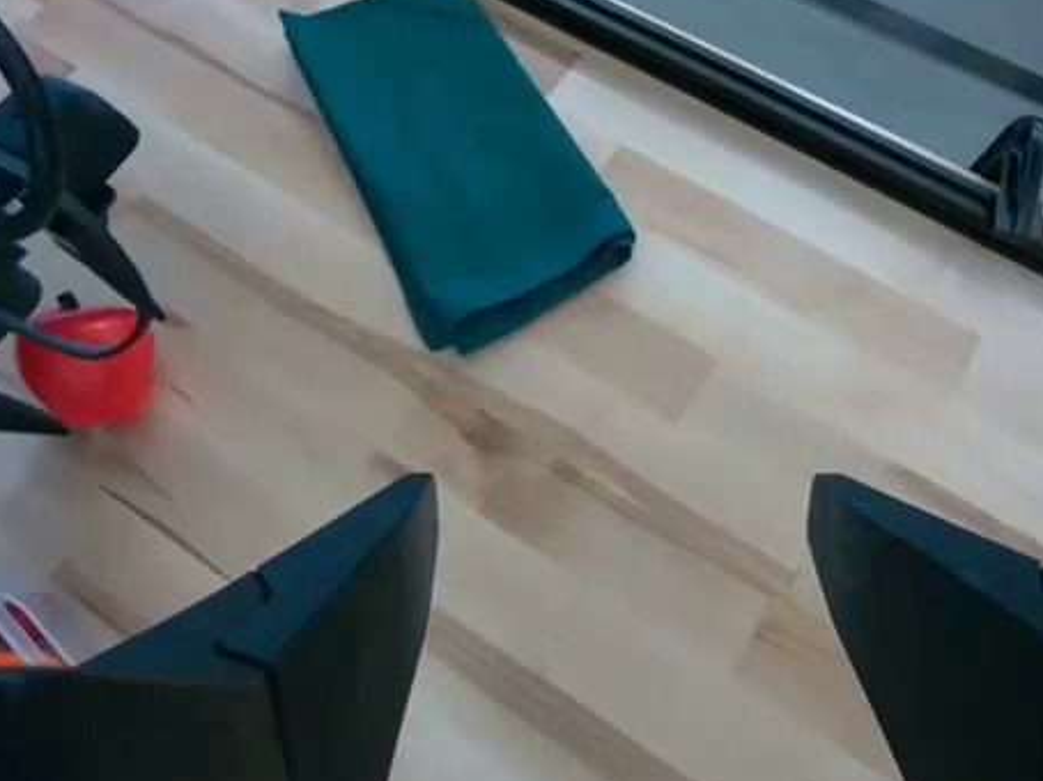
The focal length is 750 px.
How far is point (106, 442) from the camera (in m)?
0.360
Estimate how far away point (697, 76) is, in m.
0.432
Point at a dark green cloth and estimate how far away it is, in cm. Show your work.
Position in the image: (497, 217)
Opposite edges: (360, 190), (547, 106)
Size in pixels = √((547 - 360)² + (190 - 106)²) = 205 px
True size ≈ 11.6 cm
Distance from the camera = focal length · true size / size in pixels = 750 · 11.6 / 205 = 42.4 cm
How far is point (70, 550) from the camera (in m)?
0.342
